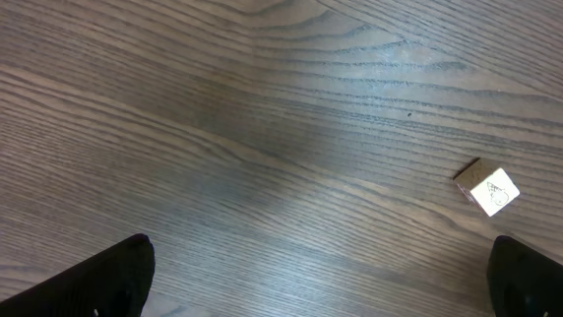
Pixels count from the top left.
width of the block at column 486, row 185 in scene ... 1.3 in
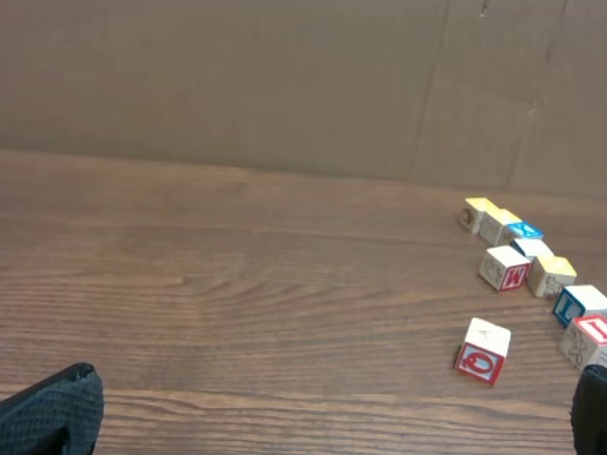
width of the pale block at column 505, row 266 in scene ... 1.7 in
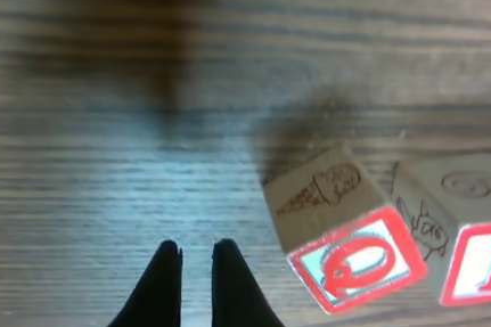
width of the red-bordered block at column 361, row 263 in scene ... 1.1 in
